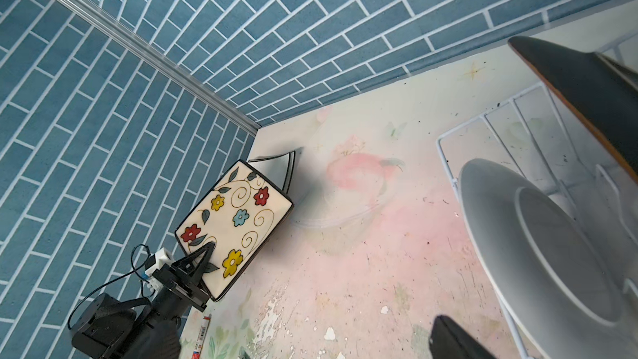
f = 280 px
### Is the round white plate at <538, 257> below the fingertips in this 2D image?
No.

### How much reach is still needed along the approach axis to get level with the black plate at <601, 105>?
Along the tool axis, the black plate at <601, 105> sits beyond the tool tip by 0.083 m.

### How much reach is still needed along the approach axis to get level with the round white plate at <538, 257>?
Along the tool axis, the round white plate at <538, 257> sits beyond the tool tip by 0.087 m.

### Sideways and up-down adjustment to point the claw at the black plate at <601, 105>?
In the wrist camera view, aligning the jaws with the black plate at <601, 105> takes a move of 0.162 m to the right and 0.053 m up.

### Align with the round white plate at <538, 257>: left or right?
The round white plate at <538, 257> lies to the gripper's right.

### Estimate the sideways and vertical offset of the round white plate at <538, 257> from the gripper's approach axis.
In the tool frame, pointing the fingers straight at the round white plate at <538, 257> calls for a shift of 0.171 m to the right and 0.050 m down.

